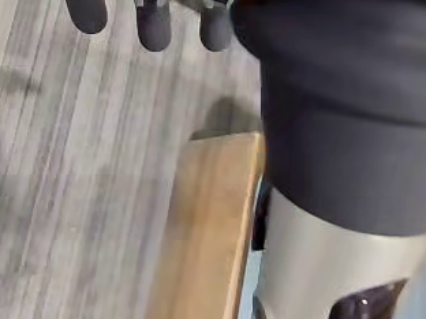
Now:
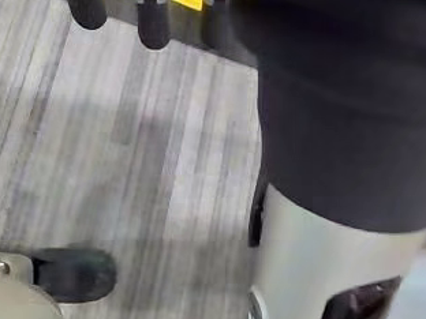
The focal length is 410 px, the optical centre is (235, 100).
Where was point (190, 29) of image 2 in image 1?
out of view
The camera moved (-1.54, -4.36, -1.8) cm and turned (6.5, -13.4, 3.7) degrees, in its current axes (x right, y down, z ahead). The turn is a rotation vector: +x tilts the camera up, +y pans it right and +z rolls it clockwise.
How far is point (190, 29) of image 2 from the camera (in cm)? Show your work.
In image 1: out of view, so can't triangulate
Estimated depth ~ 65.0 cm
